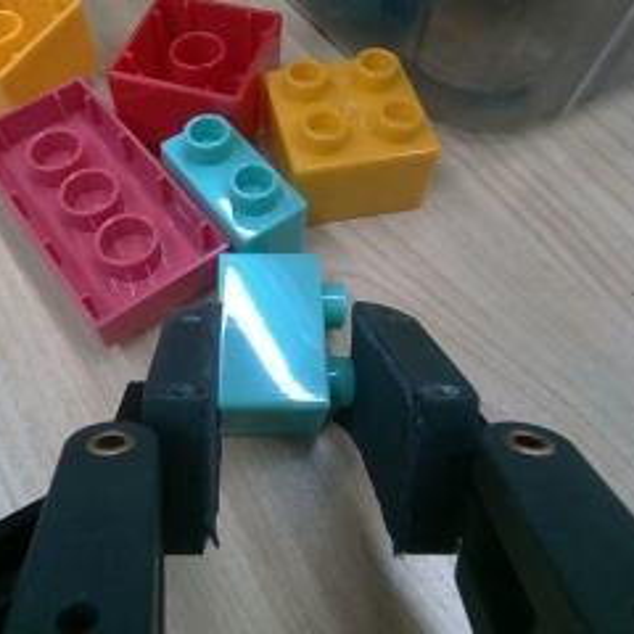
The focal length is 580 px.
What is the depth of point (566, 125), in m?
0.144
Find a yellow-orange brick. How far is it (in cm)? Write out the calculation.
Position in the image: (352, 130)
Opposite edges: (342, 60), (366, 214)
Apparent span = √((366 − 342)² + (214 − 60)²) = 156 px
Real span ≈ 3.5 cm
Distance = focal length × real span ÷ apparent span = 580 × 3.5 ÷ 156 = 13.0 cm
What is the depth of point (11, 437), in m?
0.111
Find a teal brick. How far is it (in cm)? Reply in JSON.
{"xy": [270, 344], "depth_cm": 8.6}
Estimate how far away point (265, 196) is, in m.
0.106
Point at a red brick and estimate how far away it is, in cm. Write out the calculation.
Position in the image: (196, 67)
Opposite edges: (109, 76), (262, 76)
Apparent span = 262 − 109 = 153 px
Real span ≈ 3.3 cm
Distance = focal length × real span ÷ apparent span = 580 × 3.3 ÷ 153 = 12.5 cm
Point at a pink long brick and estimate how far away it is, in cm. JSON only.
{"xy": [91, 204], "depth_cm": 12.6}
